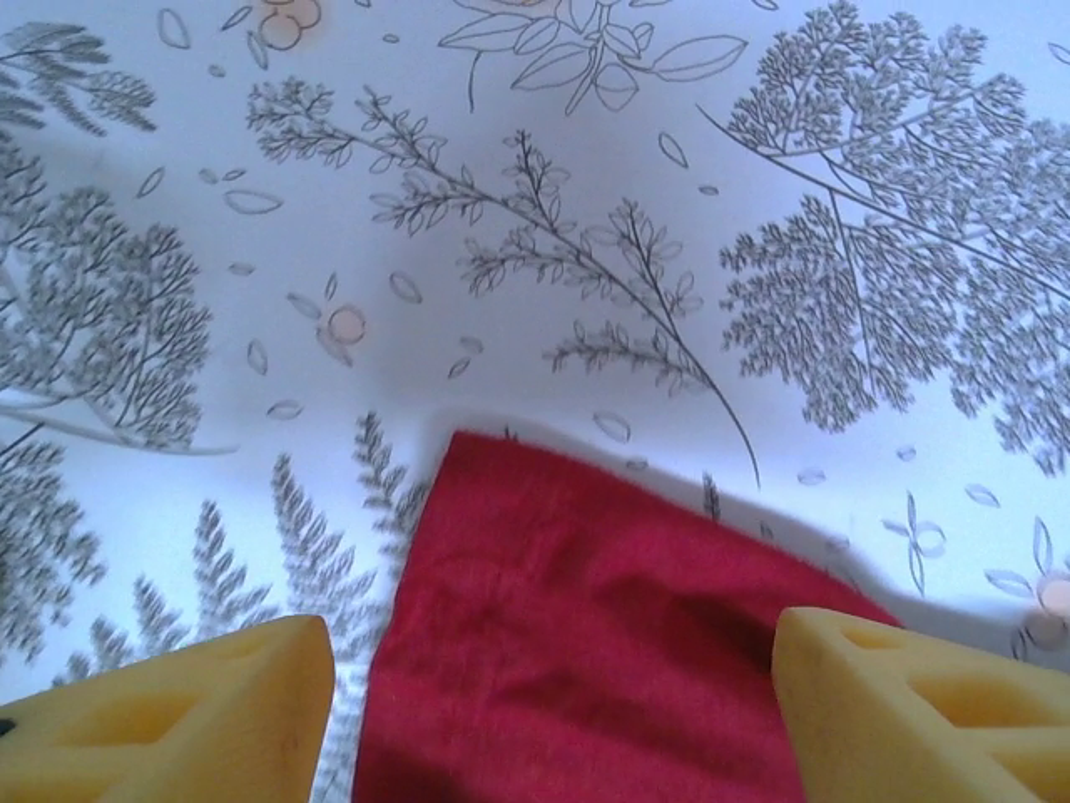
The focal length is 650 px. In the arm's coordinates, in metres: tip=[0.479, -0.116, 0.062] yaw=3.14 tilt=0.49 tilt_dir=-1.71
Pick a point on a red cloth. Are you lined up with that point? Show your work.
Red cloth: pixel (574, 653)
Where the gripper would land: (538, 577)
Error right in the picture ≈ 0.007 m
Error up in the picture ≈ -0.015 m
Picture right, in the arm's axes = (cos(yaw), sin(yaw)) = (cos(3.14), sin(3.14)) = (-1.000, 0.002)
Picture up, in the arm's axes = (-sin(yaw), cos(yaw)) = (-0.002, -1.000)
Move = error right × picture right + error up × picture up = 0.007 × (-1.000, 0.002) + (-0.015) × (-0.002, -1.000) = (-0.007, 0.015) m
Target = tip + move = (0.479, -0.116) + (-0.007, 0.015) = (0.472, -0.101) m
Distance to move = √((-0.007)² + 0.015²) = 0.017 m
Lined up (within 0.02 m)? 0.017 < 0.02, so yes
